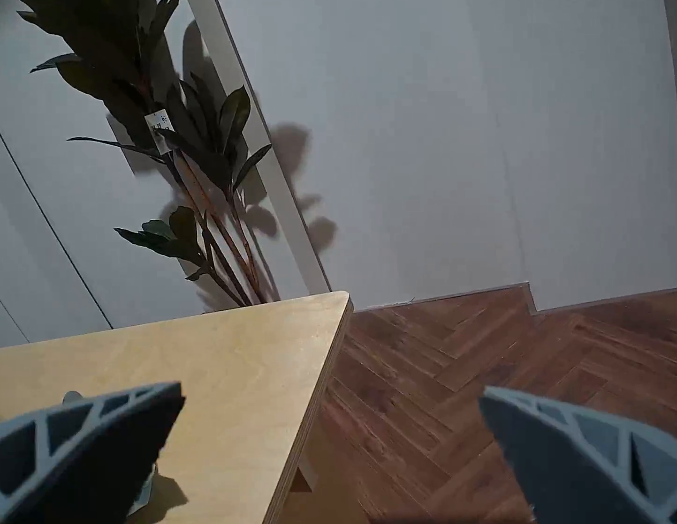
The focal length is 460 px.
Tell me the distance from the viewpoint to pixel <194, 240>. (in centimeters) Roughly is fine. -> roughly 143 centimeters
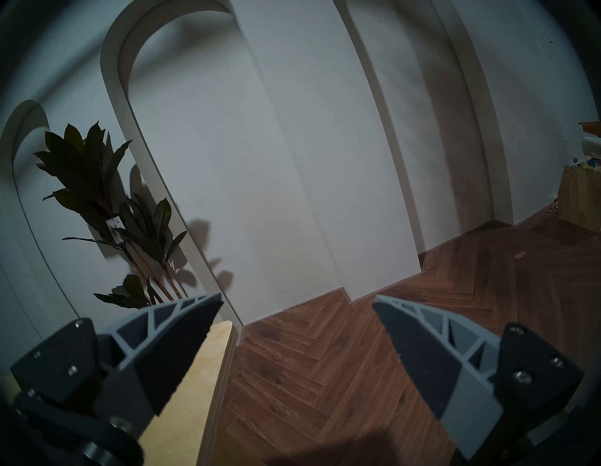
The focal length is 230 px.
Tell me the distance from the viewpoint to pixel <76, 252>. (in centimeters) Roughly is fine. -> roughly 140 centimeters
